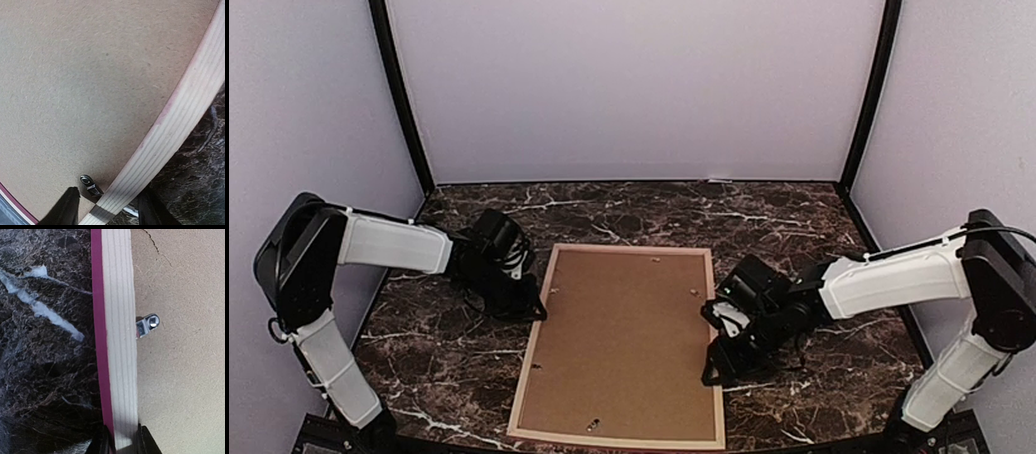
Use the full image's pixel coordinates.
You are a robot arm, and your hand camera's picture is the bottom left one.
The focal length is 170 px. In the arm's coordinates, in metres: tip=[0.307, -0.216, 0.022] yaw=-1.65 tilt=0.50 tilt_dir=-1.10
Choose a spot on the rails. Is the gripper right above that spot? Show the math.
Rails: at (120, 325)
Spot straight below the gripper: (122, 433)
Gap right in the image: about -0.004 m
Gap up in the image: about 0.065 m
Image right, in the arm's axes = (cos(yaw), sin(yaw)) = (cos(-1.65), sin(-1.65)) = (-0.079, -0.997)
Image up, in the arm's axes = (-sin(yaw), cos(yaw)) = (0.997, -0.079)
Move = gap right * image right + gap up * image up = -0.004 * (-0.079, -0.997) + 0.065 * (0.997, -0.079) = (0.065, -0.001) m
New position = tip + move = (0.307, -0.216) + (0.065, -0.001) = (0.372, -0.217) m
Distance to move = sqrt(0.065^2 + (-0.001)^2) = 0.065 m
Lined up (within 0.02 m)? 0.065 >= 0.02, so no
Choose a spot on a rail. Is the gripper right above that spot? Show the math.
Rail: at (119, 349)
Spot straight below the gripper: (122, 433)
Gap right in the image: about -0.005 m
Gap up in the image: about 0.055 m
Image right, in the arm's axes = (cos(yaw), sin(yaw)) = (cos(-1.65), sin(-1.65)) = (-0.079, -0.997)
Image up, in the arm's axes = (-sin(yaw), cos(yaw)) = (0.997, -0.079)
Move = gap right * image right + gap up * image up = -0.005 * (-0.079, -0.997) + 0.055 * (0.997, -0.079) = (0.055, 0.001) m
New position = tip + move = (0.307, -0.216) + (0.055, 0.001) = (0.362, -0.215) m
Distance to move = sqrt(0.055^2 + 0.001^2) = 0.055 m
Lined up (within 0.02 m)? 0.055 >= 0.02, so no
